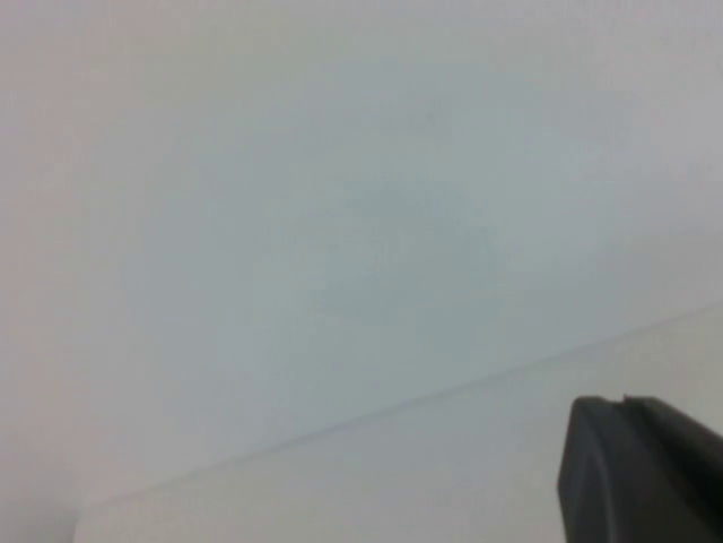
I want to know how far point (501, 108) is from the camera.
0.484 metres
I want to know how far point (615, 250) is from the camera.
0.568 metres
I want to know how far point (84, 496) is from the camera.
0.571 metres
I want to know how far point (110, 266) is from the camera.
0.483 metres
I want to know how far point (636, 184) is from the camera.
0.545 metres
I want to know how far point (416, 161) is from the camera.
0.490 metres
